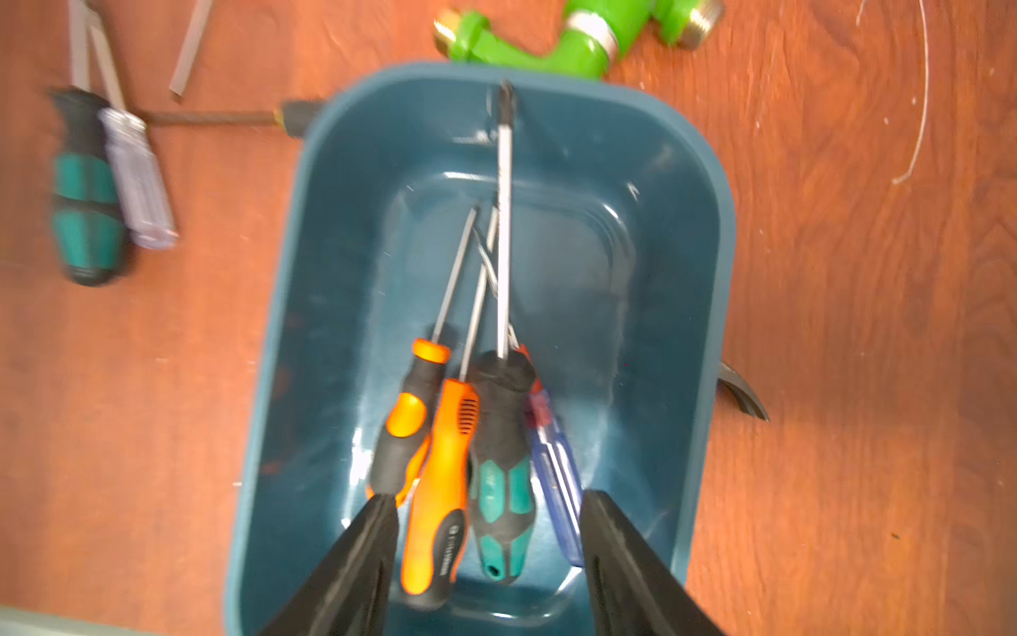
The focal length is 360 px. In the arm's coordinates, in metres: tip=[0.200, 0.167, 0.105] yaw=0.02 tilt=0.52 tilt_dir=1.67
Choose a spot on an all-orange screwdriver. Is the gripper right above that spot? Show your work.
All-orange screwdriver: pixel (441, 495)
Spot straight below the gripper: (505, 443)
Gap right in the picture ~ -0.027 m
Gap up in the picture ~ -0.021 m
Picture right, in the arm's axes = (cos(yaw), sin(yaw)) = (cos(0.02), sin(0.02)) = (1.000, 0.020)
Picture up, in the arm's axes = (-sin(yaw), cos(yaw)) = (-0.020, 1.000)
Move = gap right * picture right + gap up * picture up = -0.027 * (1.000, 0.020) + (-0.021) * (-0.020, 1.000) = (-0.027, -0.022) m
New position = tip + move = (0.200, 0.167) + (-0.027, -0.022) = (0.173, 0.145) m
Distance to move = sqrt((-0.027)**2 + (-0.022)**2) = 0.035 m
Lined up (within 0.02 m)? 0.035 >= 0.02, so no
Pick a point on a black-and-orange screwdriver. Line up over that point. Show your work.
Black-and-orange screwdriver: pixel (405, 428)
Spot straight below the gripper: (505, 443)
Gap right in the picture ~ -0.048 m
Gap up in the picture ~ 0.003 m
Picture right, in the arm's axes = (cos(yaw), sin(yaw)) = (cos(0.02), sin(0.02)) = (1.000, 0.020)
Picture up, in the arm's axes = (-sin(yaw), cos(yaw)) = (-0.020, 1.000)
Move = gap right * picture right + gap up * picture up = -0.048 * (1.000, 0.020) + 0.003 * (-0.020, 1.000) = (-0.048, 0.002) m
New position = tip + move = (0.200, 0.167) + (-0.048, 0.002) = (0.152, 0.169) m
Distance to move = sqrt((-0.048)**2 + 0.002**2) = 0.048 m
Already lined up (within 0.02 m)? 0.048 >= 0.02, so no
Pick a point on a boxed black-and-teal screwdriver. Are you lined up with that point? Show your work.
Boxed black-and-teal screwdriver: pixel (500, 475)
Spot straight below the gripper: (505, 443)
Gap right in the picture ~ -0.001 m
Gap up in the picture ~ -0.013 m
Picture right, in the arm's axes = (cos(yaw), sin(yaw)) = (cos(0.02), sin(0.02)) = (1.000, 0.020)
Picture up, in the arm's axes = (-sin(yaw), cos(yaw)) = (-0.020, 1.000)
Move = gap right * picture right + gap up * picture up = -0.001 * (1.000, 0.020) + (-0.013) * (-0.020, 1.000) = (-0.001, -0.013) m
New position = tip + move = (0.200, 0.167) + (-0.001, -0.013) = (0.199, 0.154) m
Distance to move = sqrt((-0.001)**2 + (-0.013)**2) = 0.013 m
Lined up (within 0.02 m)? 0.013 < 0.02, so yes
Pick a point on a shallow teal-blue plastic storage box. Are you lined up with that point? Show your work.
Shallow teal-blue plastic storage box: pixel (708, 220)
Spot straight below the gripper: (505, 443)
Gap right in the picture ~ 0.076 m
Gap up in the picture ~ 0.085 m
Picture right, in the arm's axes = (cos(yaw), sin(yaw)) = (cos(0.02), sin(0.02)) = (1.000, 0.020)
Picture up, in the arm's axes = (-sin(yaw), cos(yaw)) = (-0.020, 1.000)
Move = gap right * picture right + gap up * picture up = 0.076 * (1.000, 0.020) + 0.085 * (-0.020, 1.000) = (0.074, 0.087) m
New position = tip + move = (0.200, 0.167) + (0.074, 0.087) = (0.274, 0.254) m
Distance to move = sqrt(0.074**2 + 0.087**2) = 0.114 m
Lined up (within 0.02 m)? 0.114 >= 0.02, so no
